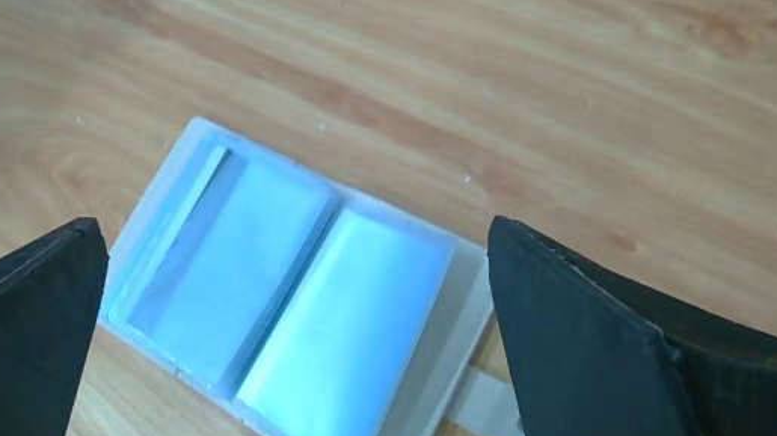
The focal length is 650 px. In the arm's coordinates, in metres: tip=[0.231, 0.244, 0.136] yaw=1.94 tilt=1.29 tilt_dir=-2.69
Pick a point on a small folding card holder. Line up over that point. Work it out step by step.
Small folding card holder: pixel (299, 296)
Where the gripper would land: (353, 315)
Gap right in the picture ~ -0.023 m
Gap up in the picture ~ 0.010 m
Picture right, in the arm's axes = (cos(yaw), sin(yaw)) = (cos(1.94), sin(1.94)) = (-0.361, 0.933)
Picture up, in the arm's axes = (-sin(yaw), cos(yaw)) = (-0.933, -0.361)
Move = gap right * picture right + gap up * picture up = -0.023 * (-0.361, 0.933) + 0.010 * (-0.933, -0.361) = (-0.001, -0.025) m
Goal = tip + move = (0.231, 0.244) + (-0.001, -0.025) = (0.230, 0.219) m
Distance to move = sqrt((-0.001)**2 + (-0.025)**2) = 0.025 m
Lined up before the move (within 0.02 m)? 0.025 >= 0.02, so no
